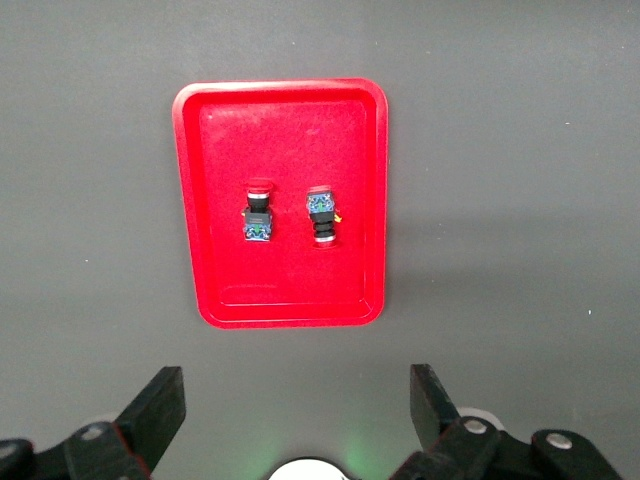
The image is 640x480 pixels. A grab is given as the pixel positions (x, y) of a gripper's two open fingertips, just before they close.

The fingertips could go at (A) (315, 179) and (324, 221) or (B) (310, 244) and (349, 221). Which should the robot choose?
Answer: B

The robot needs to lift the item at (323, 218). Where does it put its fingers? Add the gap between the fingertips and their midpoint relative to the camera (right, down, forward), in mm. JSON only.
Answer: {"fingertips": [[304, 223], [347, 213]], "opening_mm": 60, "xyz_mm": [4, -36, 533]}

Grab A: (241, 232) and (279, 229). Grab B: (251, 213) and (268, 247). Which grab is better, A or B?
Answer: A

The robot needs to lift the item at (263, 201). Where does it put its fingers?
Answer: [[235, 210], [280, 212]]

